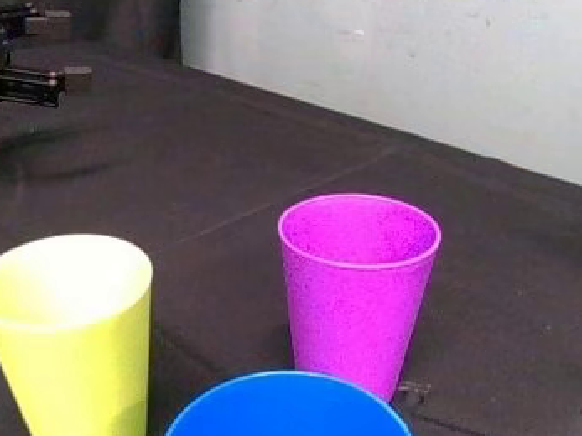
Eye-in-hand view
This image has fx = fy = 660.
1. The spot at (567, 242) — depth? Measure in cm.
43.0 centimeters
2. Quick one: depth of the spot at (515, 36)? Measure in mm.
793 millimeters
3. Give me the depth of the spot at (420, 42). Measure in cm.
88.7 centimeters
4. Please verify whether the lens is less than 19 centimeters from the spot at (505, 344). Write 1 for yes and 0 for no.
0
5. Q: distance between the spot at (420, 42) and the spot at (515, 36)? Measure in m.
0.130 meters
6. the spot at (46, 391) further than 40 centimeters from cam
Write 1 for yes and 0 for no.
0
